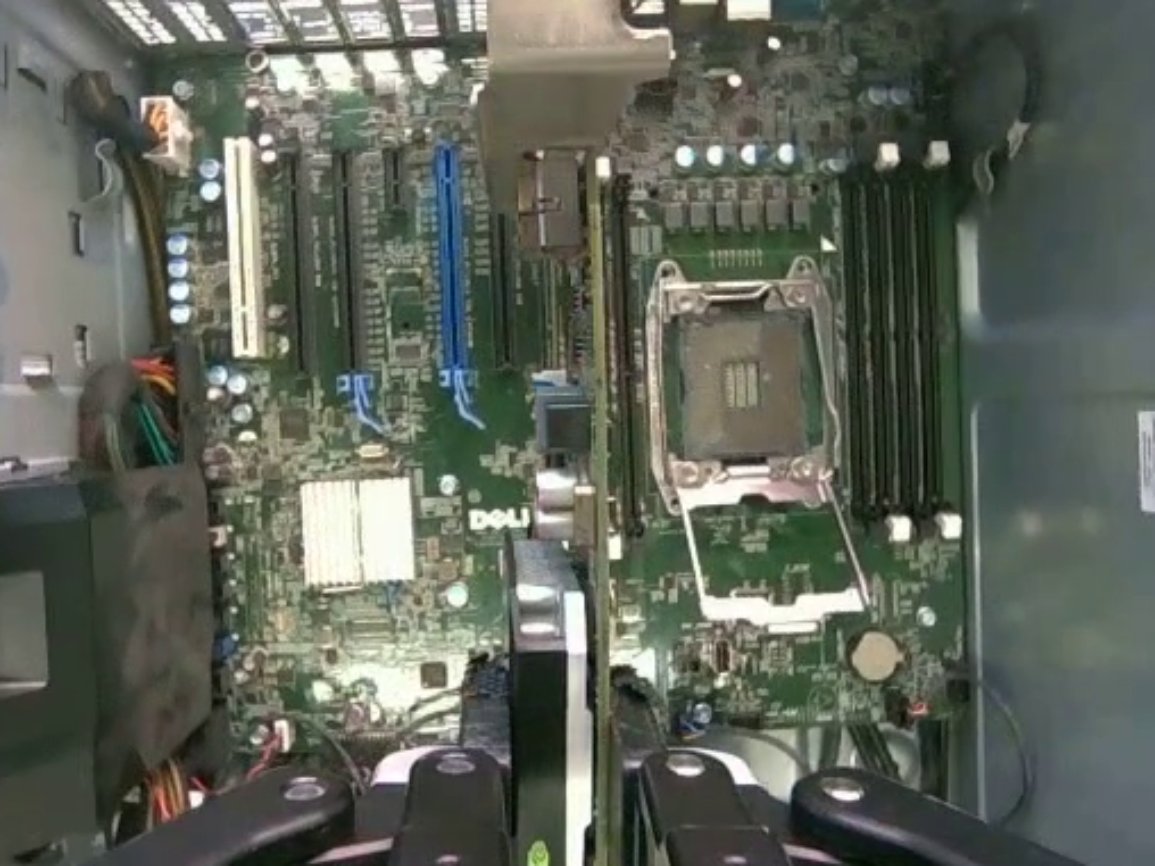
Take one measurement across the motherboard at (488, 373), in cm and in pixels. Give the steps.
Actual size ≈ 30.2 cm
Edge pixels: (208, 389), (953, 347)
Size in pixels = √((953 - 208)² + (389 - 347)²) = 746 px
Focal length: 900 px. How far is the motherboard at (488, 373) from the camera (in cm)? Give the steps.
Distance from the camera = focal length · actual size / size in pixels = 900 · 30.2 / 746 = 36.4 cm
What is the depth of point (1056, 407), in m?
0.305
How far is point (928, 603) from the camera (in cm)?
36.9
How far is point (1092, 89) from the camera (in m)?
0.276
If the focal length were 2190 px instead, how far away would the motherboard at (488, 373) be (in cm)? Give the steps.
Distance from the camera = focal length · actual size / size in pixels = 2190 · 30.2 / 746 = 88.7 cm
